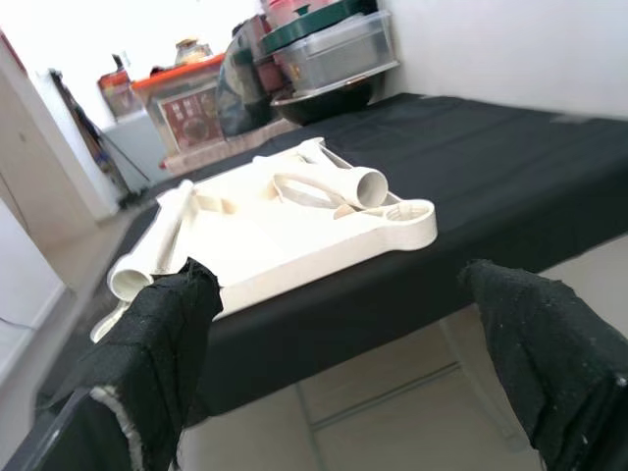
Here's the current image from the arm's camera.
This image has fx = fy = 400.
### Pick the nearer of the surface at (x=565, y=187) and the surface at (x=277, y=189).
The surface at (x=565, y=187).

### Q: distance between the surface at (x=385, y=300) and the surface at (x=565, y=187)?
~10.0in.

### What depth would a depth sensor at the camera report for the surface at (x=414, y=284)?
~17.9in.

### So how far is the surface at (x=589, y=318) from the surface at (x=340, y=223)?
~16.4in.

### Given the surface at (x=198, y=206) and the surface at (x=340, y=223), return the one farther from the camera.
The surface at (x=198, y=206).

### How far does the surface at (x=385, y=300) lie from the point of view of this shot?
~17.9in.

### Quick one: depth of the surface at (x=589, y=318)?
~2.7in.

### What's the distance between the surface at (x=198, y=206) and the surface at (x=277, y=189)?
~7.1in.

